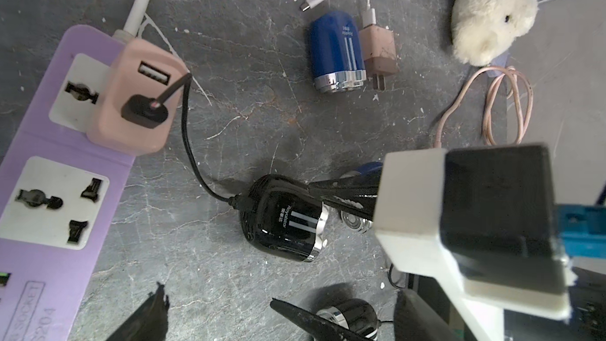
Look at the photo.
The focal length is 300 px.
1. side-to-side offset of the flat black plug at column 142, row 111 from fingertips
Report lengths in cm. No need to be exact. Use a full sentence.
Centering the tool tip on the flat black plug at column 142, row 111 calls for a sideways translation of 5 cm left.
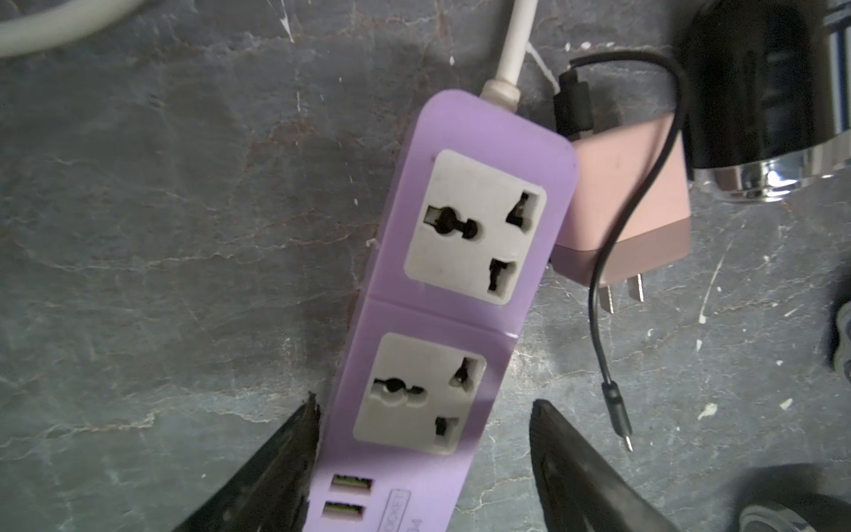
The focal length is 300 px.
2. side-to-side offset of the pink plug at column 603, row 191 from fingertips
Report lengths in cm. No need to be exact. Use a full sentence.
Centering the tool tip on the pink plug at column 603, row 191 calls for a sideways translation of 6 cm right.
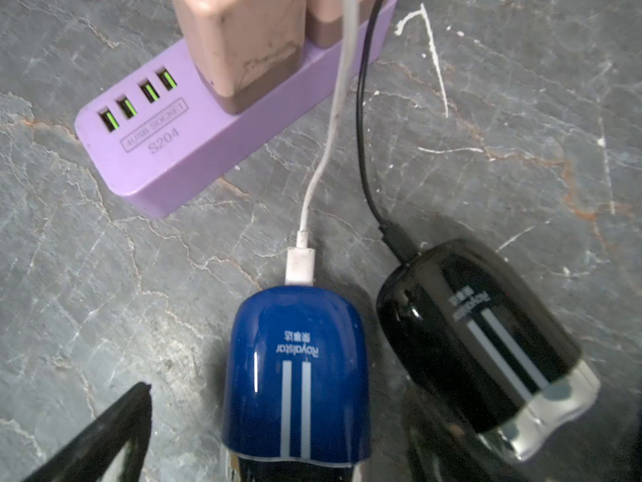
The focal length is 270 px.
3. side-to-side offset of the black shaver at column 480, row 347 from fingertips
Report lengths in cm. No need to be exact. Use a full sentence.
Centering the tool tip on the black shaver at column 480, row 347 calls for a sideways translation of 7 cm right.
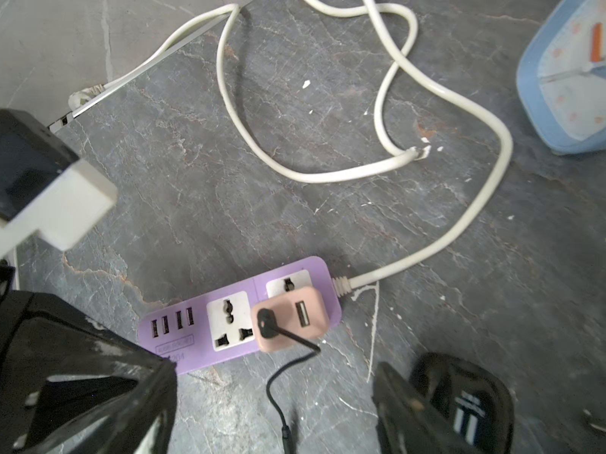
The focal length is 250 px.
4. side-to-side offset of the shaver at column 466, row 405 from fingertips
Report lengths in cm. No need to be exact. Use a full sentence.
Centering the tool tip on the shaver at column 466, row 405 calls for a sideways translation of 11 cm right.
